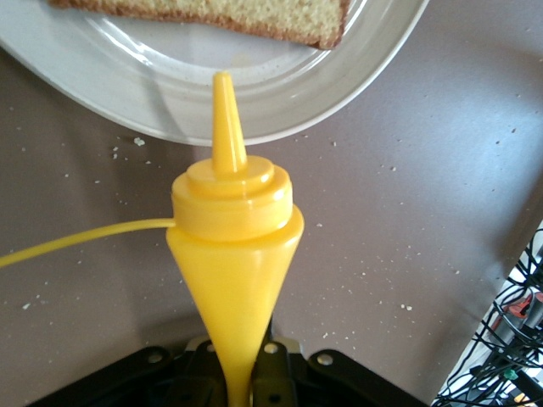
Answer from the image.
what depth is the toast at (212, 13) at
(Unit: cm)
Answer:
12.7
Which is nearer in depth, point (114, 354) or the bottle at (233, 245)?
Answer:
bottle at (233, 245)
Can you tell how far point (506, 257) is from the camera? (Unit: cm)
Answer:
46.0
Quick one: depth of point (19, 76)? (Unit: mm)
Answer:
130
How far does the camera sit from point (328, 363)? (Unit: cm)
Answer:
10.6
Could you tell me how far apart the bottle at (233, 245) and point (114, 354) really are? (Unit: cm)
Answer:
18.8
